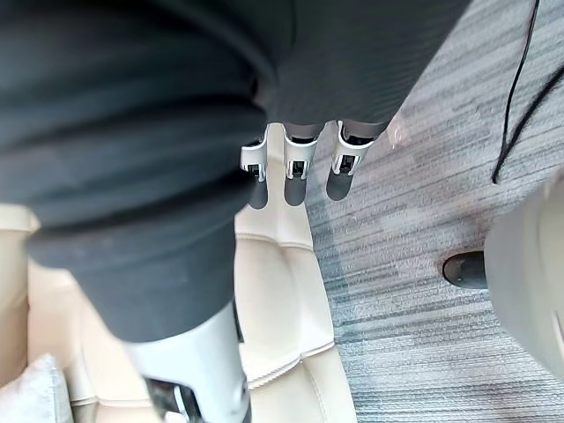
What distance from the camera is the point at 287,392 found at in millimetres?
342

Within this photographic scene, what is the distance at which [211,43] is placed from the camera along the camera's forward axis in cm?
4.4

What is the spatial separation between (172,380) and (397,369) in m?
0.629

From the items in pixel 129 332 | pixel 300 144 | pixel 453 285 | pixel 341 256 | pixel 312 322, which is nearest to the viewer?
pixel 129 332

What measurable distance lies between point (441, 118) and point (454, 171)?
0.383 feet

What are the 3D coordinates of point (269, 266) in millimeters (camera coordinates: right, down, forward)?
(-9, 65, 395)

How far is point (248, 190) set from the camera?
6.4 centimetres

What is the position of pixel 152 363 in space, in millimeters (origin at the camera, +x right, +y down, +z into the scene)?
(-30, 34, 64)

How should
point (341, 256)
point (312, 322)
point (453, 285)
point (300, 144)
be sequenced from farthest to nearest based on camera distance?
point (341, 256) → point (453, 285) → point (312, 322) → point (300, 144)

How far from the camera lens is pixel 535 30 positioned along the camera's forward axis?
484 millimetres

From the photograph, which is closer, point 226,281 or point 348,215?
point 226,281

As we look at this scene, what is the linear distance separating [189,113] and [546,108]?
683 mm

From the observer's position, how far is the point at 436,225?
545mm

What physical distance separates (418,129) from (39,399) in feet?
2.661

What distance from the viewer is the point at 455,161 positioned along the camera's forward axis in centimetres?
53.7

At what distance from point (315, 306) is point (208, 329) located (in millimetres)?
437

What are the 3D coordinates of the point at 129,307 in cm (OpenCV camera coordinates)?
(-3.1, 1.8, 5.7)

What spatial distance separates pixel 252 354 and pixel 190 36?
0.343m

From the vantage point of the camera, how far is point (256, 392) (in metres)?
0.315

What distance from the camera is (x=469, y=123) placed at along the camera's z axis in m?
0.529

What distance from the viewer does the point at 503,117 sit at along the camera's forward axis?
1.646ft

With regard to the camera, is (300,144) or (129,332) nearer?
(129,332)

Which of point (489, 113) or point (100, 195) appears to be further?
point (489, 113)
